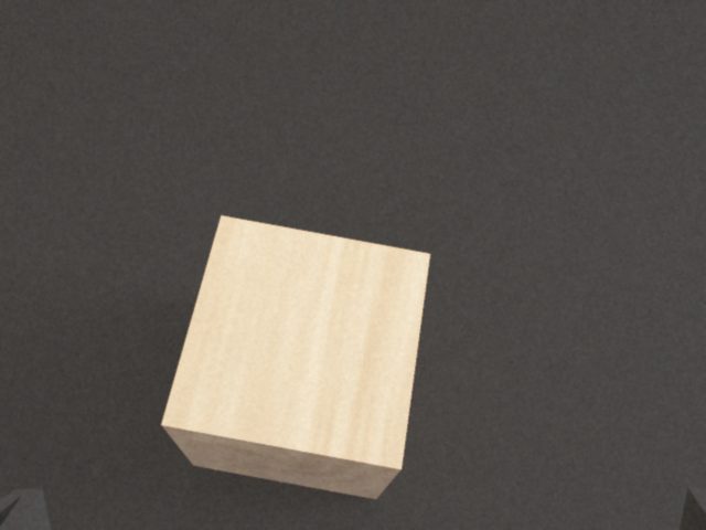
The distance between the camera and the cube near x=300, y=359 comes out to 12.6 cm.
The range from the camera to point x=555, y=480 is 16.1 cm.
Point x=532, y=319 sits 17.8 cm from the camera.
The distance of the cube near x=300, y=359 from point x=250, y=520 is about 4.9 cm.
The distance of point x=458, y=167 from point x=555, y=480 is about 8.6 cm.
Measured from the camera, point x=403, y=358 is 12.8 cm away.
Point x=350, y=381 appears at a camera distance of 12.5 cm.
